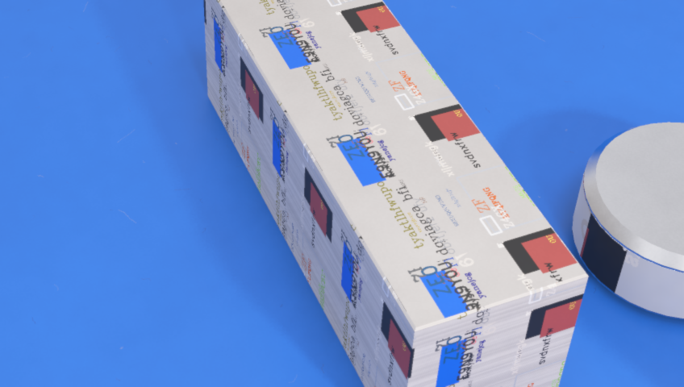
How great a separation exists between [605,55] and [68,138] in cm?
25.8

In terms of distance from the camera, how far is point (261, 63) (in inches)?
18.98

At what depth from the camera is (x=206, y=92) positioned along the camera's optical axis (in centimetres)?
57.3

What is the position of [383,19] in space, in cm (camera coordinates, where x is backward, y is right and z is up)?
(-50.5, 1.7, 7.0)

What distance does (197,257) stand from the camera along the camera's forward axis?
0.501 metres

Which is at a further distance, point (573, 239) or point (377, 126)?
point (573, 239)

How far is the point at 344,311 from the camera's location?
0.457m

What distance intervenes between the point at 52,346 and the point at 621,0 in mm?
342

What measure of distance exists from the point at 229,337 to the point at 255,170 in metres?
0.083

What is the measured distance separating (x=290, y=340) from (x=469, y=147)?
0.100m

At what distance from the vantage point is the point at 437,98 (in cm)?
47.1

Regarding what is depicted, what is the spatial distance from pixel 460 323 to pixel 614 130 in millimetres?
200

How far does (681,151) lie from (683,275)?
0.063 metres

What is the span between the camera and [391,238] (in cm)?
41.9

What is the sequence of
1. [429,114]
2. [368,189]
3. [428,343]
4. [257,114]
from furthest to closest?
[257,114]
[429,114]
[368,189]
[428,343]

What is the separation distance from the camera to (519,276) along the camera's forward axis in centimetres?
40.9

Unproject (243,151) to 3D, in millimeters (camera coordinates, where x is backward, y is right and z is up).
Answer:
(-534, -42, 18)

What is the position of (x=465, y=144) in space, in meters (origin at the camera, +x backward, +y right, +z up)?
(-0.454, 0.045, 0.018)

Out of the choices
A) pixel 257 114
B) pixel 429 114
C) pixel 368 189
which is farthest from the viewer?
pixel 257 114

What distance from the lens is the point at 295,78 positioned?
0.476m

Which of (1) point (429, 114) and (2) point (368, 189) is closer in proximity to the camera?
(2) point (368, 189)

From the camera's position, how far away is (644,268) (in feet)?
1.547
